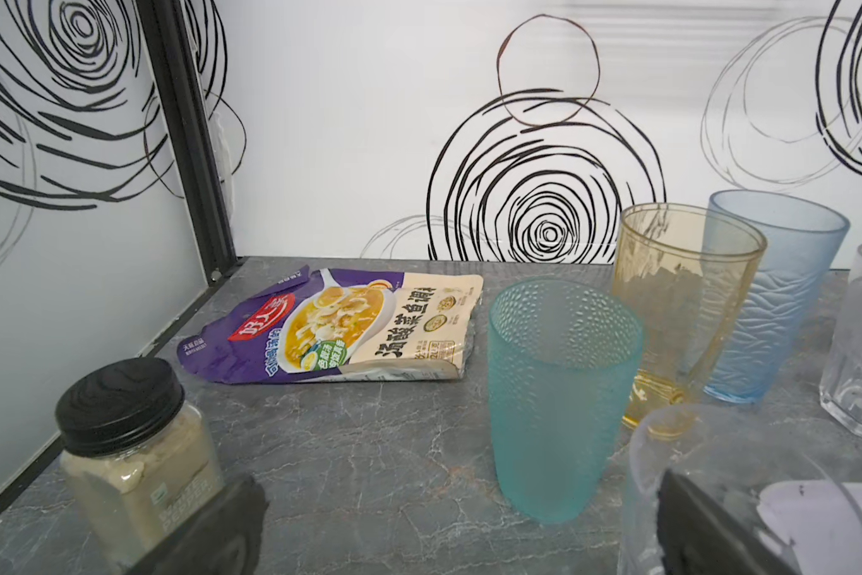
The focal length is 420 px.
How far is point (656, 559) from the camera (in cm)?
19.3
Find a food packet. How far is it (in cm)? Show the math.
Pixel: (336, 324)
Endpoints: (207, 324), (471, 324)
Span in pixels = 471 - 207 = 264 px
Physical span ≈ 23.7 cm
Depth = focal length × physical span / span in pixels = 420 × 23.7 / 264 = 37.7 cm
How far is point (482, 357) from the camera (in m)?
0.373
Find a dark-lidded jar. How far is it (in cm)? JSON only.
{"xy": [139, 458], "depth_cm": 17.7}
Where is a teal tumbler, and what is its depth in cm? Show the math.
Pixel: (535, 371)
Endpoints: (489, 400), (628, 400)
Span in pixels = 628 - 489 = 139 px
Physical span ≈ 6.9 cm
Depth = focal length × physical span / span in pixels = 420 × 6.9 / 139 = 20.8 cm
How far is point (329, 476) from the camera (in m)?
0.269
